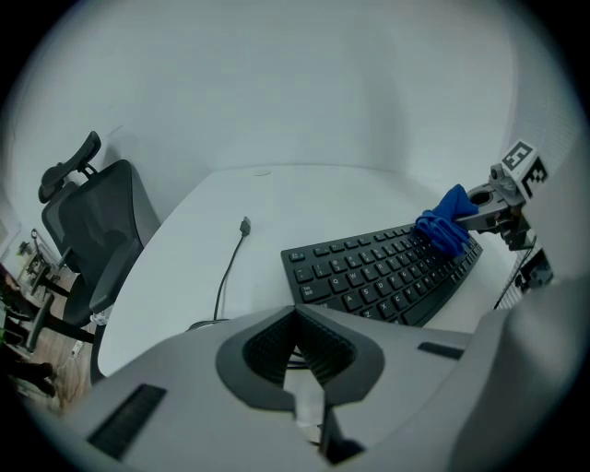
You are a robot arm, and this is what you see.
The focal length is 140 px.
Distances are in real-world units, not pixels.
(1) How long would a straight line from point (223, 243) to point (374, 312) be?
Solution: 8.0 in
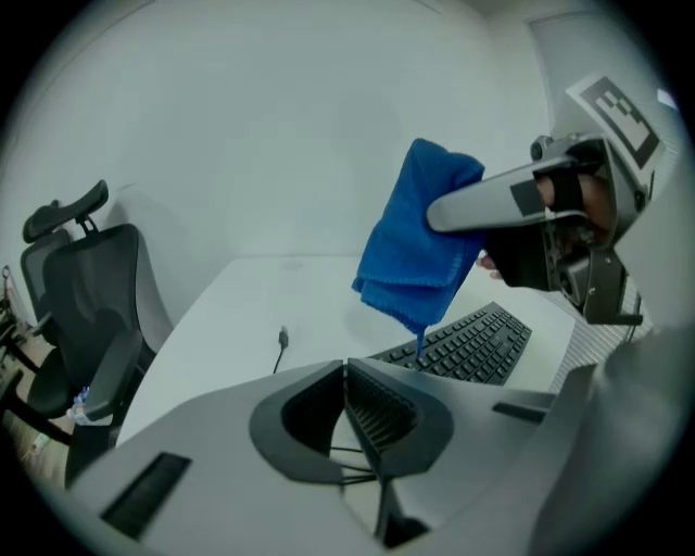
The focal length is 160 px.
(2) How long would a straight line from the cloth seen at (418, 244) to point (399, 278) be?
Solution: 1.2 in
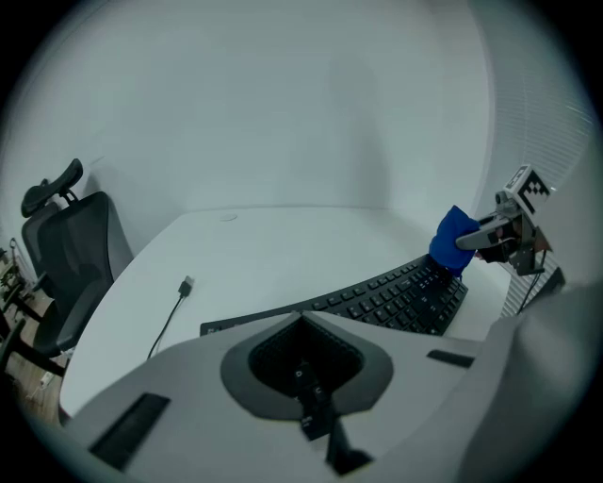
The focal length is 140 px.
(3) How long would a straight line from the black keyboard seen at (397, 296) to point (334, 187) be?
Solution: 18.0 in
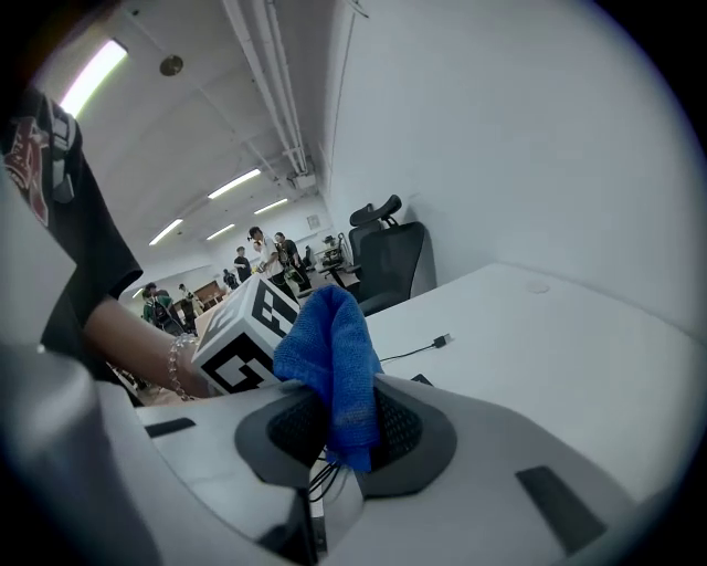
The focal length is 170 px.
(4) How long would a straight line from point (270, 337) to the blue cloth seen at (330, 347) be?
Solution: 1.6 in
